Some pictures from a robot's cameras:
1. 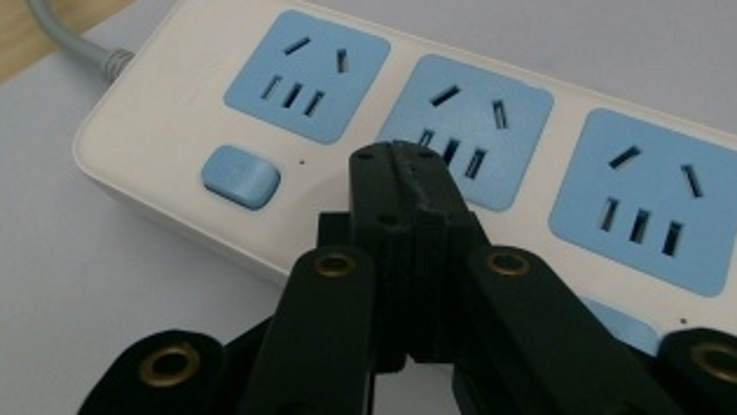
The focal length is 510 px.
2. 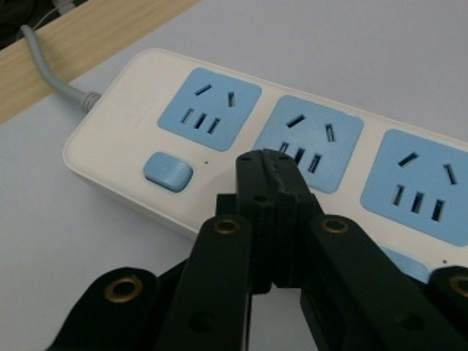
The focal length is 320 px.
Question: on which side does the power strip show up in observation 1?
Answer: Right

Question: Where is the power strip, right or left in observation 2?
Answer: Right

